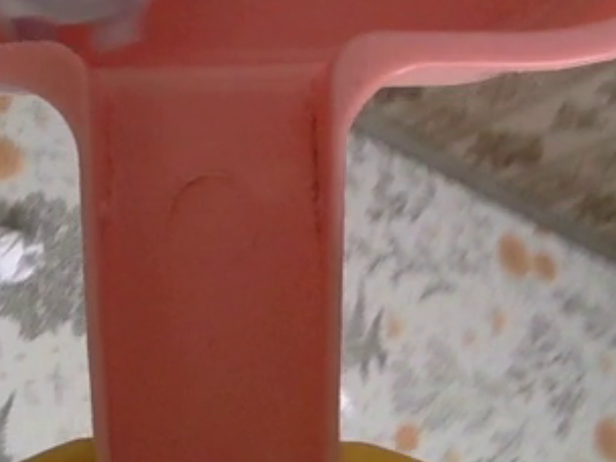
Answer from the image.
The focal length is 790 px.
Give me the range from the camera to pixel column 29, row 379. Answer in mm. 442mm
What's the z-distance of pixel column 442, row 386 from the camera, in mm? 634mm
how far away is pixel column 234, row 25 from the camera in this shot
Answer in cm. 11.3cm
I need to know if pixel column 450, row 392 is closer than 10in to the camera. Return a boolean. false
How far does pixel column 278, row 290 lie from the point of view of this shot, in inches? 3.1in
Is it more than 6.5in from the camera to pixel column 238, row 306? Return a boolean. false
